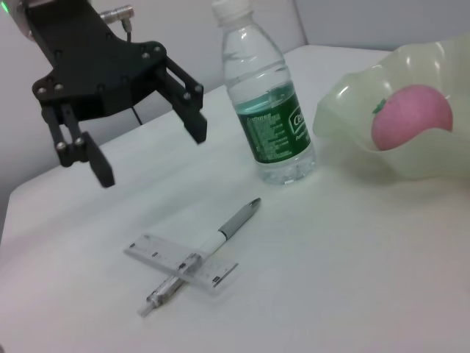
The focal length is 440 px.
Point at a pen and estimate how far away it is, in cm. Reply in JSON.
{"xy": [160, 296], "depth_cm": 34.7}
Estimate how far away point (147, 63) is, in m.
0.339
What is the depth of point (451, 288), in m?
0.267
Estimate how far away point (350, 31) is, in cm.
73.5
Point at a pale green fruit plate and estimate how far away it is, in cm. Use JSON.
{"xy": [438, 152], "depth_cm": 32.1}
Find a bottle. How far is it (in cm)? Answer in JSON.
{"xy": [258, 82], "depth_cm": 39.1}
